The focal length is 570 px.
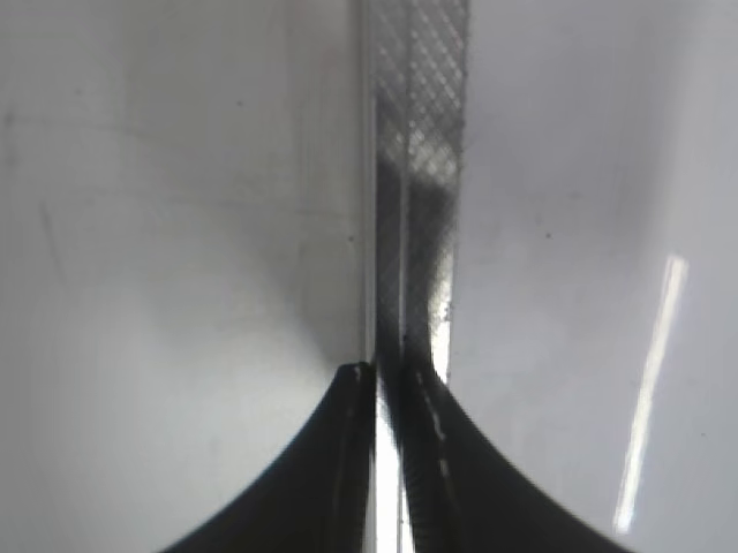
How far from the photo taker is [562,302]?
12.1 cm

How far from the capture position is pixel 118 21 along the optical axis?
0.092 metres

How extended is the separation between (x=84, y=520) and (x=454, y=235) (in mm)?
101

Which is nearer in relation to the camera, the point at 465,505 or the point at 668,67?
the point at 465,505

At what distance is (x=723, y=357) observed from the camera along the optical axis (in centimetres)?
12.9

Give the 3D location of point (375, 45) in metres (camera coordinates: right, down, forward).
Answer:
(0.001, -0.036, 0.097)

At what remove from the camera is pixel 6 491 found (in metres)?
0.119

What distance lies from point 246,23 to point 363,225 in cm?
4.1

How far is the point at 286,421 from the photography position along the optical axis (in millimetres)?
123

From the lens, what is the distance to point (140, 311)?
0.359 feet

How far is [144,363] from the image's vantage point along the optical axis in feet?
0.371

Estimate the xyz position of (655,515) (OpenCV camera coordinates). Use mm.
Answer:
(74, 67, 148)

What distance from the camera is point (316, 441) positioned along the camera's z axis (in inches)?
3.44

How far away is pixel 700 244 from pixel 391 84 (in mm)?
71

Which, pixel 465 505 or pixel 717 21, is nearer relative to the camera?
pixel 465 505

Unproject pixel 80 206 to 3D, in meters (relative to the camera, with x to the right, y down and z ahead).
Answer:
(-0.051, -0.009, 0.101)

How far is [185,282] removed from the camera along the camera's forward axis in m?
0.110

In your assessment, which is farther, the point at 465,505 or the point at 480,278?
the point at 480,278

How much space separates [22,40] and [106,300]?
46 mm

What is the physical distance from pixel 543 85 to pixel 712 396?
8.6 cm

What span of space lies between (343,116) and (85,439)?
0.275 ft
